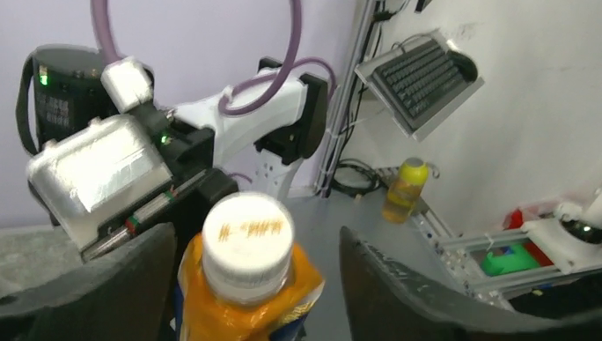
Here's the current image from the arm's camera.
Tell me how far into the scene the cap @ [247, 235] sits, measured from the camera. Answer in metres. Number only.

0.118

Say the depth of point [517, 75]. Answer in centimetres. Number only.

136.1

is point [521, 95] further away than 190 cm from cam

No.

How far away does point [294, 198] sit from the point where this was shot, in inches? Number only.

39.1

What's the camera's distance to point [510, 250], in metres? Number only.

0.977

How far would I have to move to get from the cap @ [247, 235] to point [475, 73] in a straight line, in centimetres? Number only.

103.4

